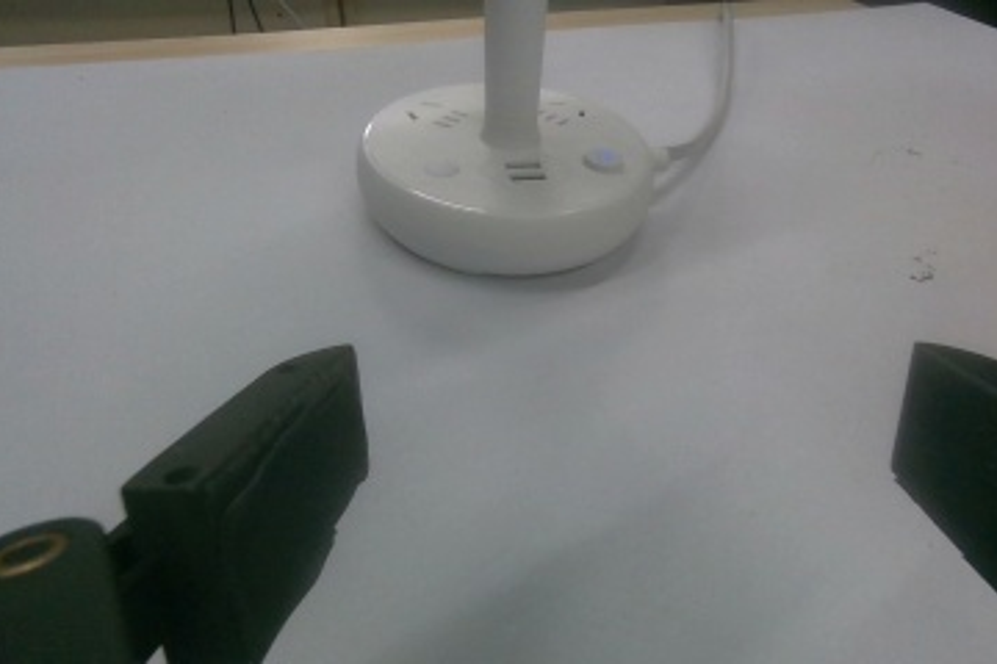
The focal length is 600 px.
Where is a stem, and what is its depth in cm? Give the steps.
Location: (513, 70)
Endpoints: (487, 79), (539, 80)
Size in the image = √((539 − 487)² + (80 − 79)²) = 52 px
Real size ≈ 1.9 cm
Distance = focal length × real size / size in the image = 600 × 1.9 / 52 = 21.9 cm
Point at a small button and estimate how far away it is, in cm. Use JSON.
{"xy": [605, 161], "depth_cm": 22.8}
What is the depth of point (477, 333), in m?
0.197
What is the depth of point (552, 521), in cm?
15.1
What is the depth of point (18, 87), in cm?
28.0
